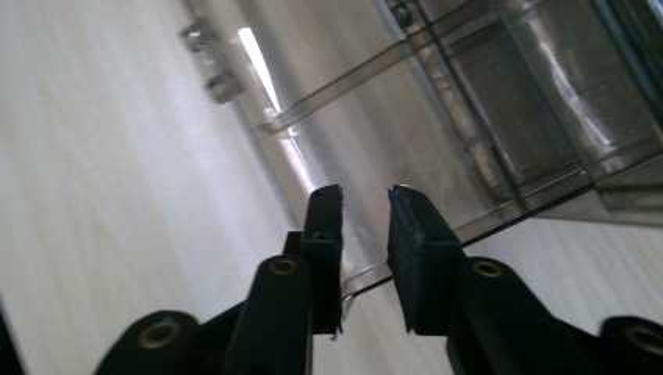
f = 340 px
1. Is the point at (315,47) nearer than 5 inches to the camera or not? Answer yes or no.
No
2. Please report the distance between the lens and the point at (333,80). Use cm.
Approx. 17.7 centimetres
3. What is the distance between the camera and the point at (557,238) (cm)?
Approx. 16.7 centimetres
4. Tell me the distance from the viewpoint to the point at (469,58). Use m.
Approx. 0.171 metres
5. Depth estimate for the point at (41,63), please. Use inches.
Approx. 7.6 inches
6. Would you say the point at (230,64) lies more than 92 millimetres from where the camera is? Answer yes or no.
Yes
